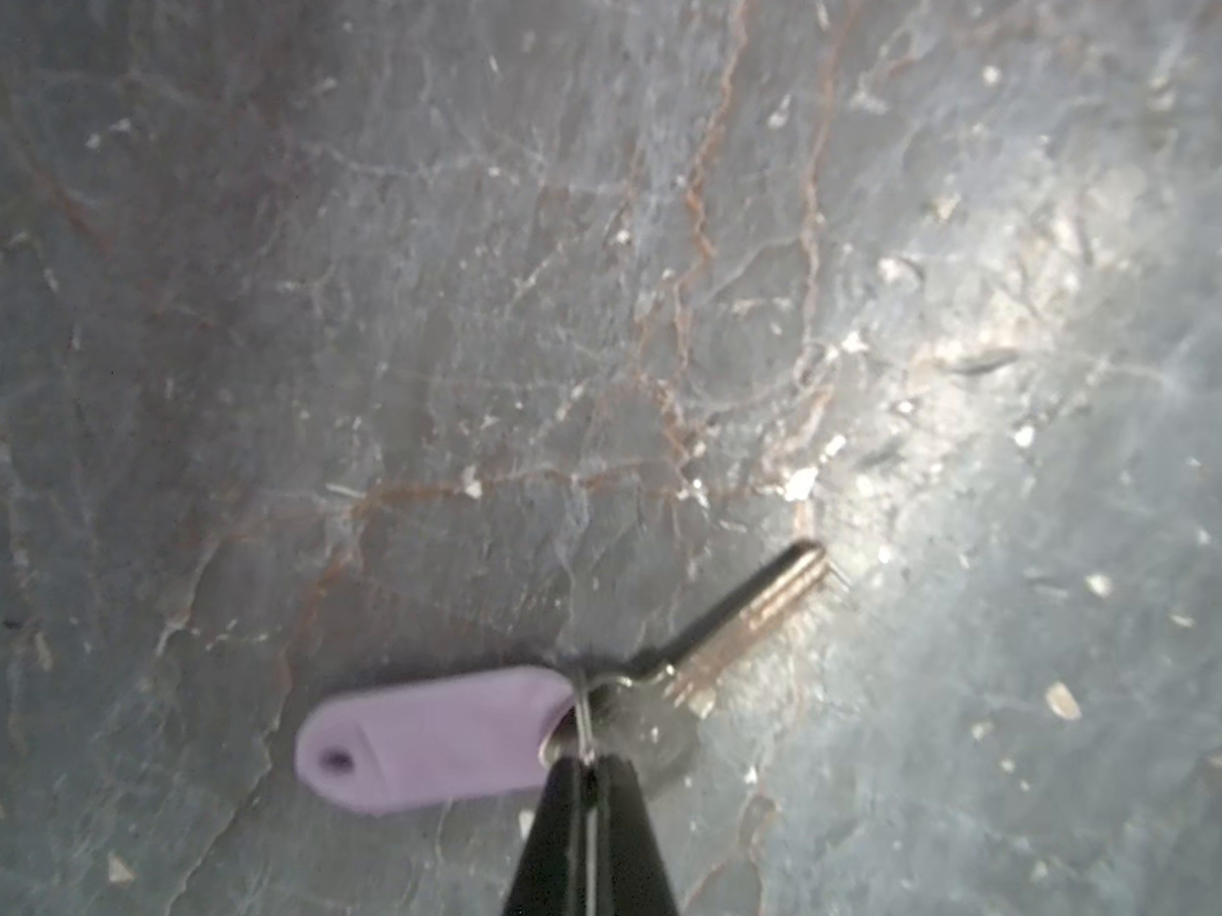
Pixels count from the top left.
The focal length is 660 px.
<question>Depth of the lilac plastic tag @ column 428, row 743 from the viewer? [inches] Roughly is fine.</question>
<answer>~4 in.</answer>
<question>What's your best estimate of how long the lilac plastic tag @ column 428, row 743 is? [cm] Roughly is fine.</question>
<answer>~5 cm.</answer>
